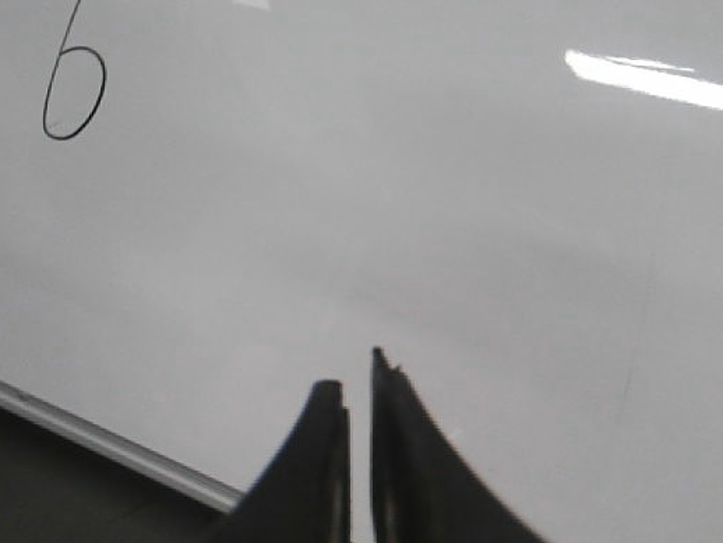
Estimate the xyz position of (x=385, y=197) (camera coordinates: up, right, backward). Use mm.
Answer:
(39, 13, -358)

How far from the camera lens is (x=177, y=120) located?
0.39 m

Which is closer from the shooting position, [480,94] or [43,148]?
[480,94]

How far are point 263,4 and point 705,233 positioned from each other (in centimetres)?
24.5

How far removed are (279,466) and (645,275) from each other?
0.28 meters

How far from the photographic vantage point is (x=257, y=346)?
0.40m

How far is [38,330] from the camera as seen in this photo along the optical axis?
461 mm

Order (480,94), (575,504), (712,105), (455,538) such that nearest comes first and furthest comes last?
(455,538)
(712,105)
(480,94)
(575,504)

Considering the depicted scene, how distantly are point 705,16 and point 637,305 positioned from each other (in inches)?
5.10

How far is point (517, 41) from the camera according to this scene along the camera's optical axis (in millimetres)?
319

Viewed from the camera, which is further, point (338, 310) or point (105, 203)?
point (105, 203)

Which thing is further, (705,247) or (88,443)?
(88,443)

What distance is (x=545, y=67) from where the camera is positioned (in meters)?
0.32

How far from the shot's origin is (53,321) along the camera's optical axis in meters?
0.46

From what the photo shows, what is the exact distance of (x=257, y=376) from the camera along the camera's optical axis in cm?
40.8

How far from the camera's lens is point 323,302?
0.38 m

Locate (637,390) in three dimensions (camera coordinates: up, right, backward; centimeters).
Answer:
(-5.6, 13.1, -33.5)

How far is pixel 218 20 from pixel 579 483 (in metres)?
0.31

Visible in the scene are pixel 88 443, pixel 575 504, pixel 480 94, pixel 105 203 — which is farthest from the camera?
pixel 88 443

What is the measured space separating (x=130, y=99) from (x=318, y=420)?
351mm

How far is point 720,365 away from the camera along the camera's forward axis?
1.048ft

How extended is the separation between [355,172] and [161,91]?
127mm

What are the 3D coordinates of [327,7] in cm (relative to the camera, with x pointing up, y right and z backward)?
(13.5, -1.8, -34.7)
